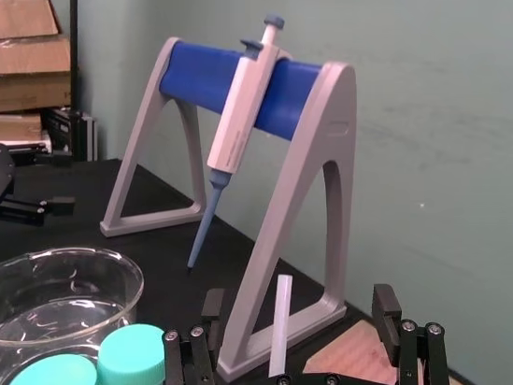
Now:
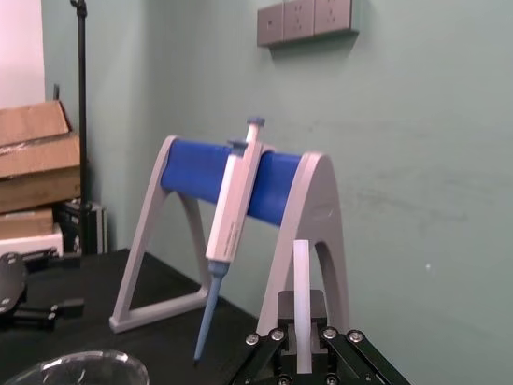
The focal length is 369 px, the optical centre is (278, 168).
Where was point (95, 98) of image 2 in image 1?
out of view
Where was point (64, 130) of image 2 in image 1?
[53, 31]
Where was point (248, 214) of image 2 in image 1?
[255, 125]
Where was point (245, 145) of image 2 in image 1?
[260, 47]
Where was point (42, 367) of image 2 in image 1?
[31, 257]
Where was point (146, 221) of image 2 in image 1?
[142, 127]
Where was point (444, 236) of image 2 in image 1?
[444, 177]
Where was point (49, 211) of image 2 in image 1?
[37, 117]
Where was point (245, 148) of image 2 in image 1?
[260, 50]
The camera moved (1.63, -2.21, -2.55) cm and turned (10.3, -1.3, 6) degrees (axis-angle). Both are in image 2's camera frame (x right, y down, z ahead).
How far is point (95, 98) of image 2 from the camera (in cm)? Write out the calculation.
Match in image 1: out of view, so can't triangulate
Depth by eye ≈ 174.0 cm
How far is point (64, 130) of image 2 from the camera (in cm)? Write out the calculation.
Match in image 1: (53, 31)
Lens distortion: small
Without the rotation = (53, 31) rotated by (-10.3, 1.3, -6) degrees = (65, 126)
Disparity in y = 126 - 130 = -4 px, too small to triangulate
Depth by eye ≈ 169.6 cm
